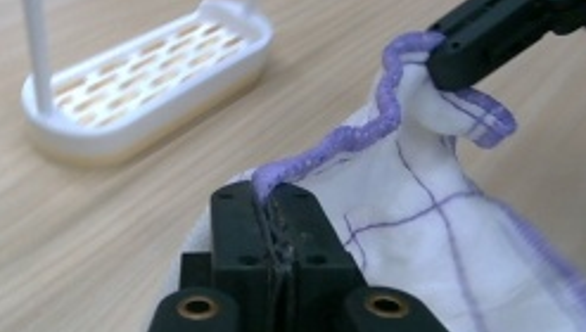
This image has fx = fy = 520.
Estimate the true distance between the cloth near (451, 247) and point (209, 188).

About 4.6 in

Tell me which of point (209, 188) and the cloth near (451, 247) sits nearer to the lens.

The cloth near (451, 247)

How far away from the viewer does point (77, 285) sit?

About 8.1 in

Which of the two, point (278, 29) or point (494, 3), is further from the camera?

Point (278, 29)

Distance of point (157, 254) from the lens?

About 8.9 in

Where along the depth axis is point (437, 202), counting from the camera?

About 8.9 in

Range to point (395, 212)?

About 8.8 in

